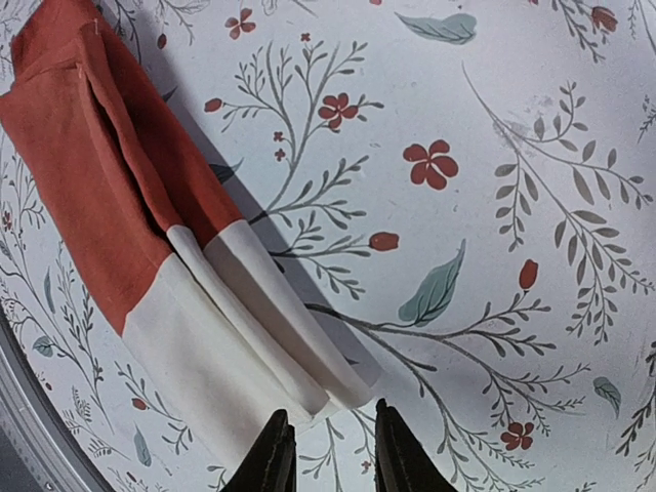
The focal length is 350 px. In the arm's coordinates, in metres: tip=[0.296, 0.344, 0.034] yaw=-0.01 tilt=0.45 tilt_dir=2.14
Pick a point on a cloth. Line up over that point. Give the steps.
Cloth: at (176, 271)
Going straight down, the gripper lands at: (347, 396)
Error right in the image ≈ -0.055 m
Error up in the image ≈ 0.043 m
Image right, in the arm's axes = (cos(yaw), sin(yaw)) = (cos(-0.01), sin(-0.01)) = (1.000, -0.010)
Image up, in the arm's axes = (-sin(yaw), cos(yaw)) = (0.010, 1.000)
Move = error right · image right + error up · image up = -0.055 · (1.000, -0.010) + 0.043 · (0.010, 1.000) = (-0.055, 0.044) m
Target = tip + move = (0.296, 0.344) + (-0.055, 0.044) = (0.241, 0.388) m
Distance to move = √((-0.055)² + 0.044²) = 0.070 m
Lined up already (within 0.02 m)? 0.070 ≥ 0.02, so no
